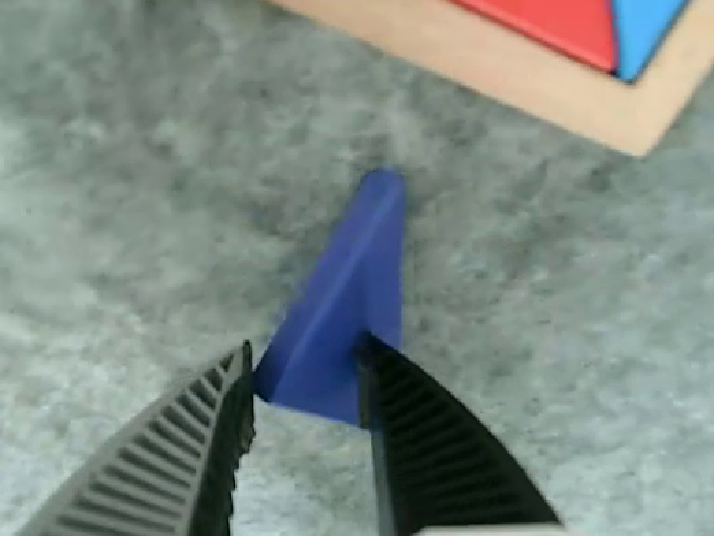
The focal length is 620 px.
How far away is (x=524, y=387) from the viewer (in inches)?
5.74

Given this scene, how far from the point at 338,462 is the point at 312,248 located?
6.7 cm

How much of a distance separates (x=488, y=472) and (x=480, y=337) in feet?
0.155

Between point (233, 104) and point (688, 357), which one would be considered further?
point (688, 357)

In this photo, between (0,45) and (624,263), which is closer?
(0,45)

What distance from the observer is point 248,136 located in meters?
0.103

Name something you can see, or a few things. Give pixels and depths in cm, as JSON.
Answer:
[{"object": "square wooden tray", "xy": [491, 69], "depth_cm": 9.6}]

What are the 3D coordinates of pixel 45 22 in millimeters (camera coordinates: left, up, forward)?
(46, 36, 90)

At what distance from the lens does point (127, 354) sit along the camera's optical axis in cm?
13.0

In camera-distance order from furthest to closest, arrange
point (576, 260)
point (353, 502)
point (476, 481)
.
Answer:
point (353, 502), point (576, 260), point (476, 481)

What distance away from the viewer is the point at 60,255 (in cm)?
11.4

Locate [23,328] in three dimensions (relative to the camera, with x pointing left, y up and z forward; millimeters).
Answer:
(68, -12, 124)

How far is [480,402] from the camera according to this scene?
0.486ft

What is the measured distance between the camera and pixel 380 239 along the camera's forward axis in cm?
10.9

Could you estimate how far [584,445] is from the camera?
161 mm

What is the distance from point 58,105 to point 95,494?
6.0 cm

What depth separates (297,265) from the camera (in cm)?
12.0
